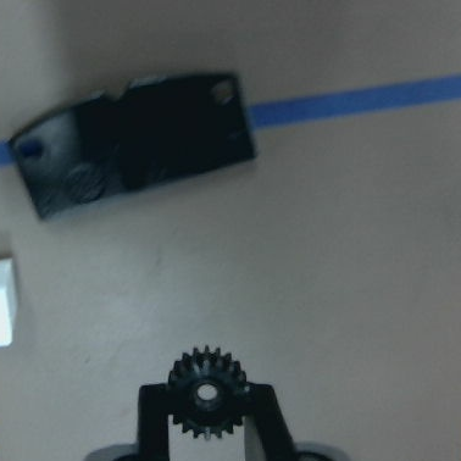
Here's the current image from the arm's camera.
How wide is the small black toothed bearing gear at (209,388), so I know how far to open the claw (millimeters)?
Approximately 20 mm.
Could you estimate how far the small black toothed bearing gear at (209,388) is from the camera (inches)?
Approximately 5.9 in.
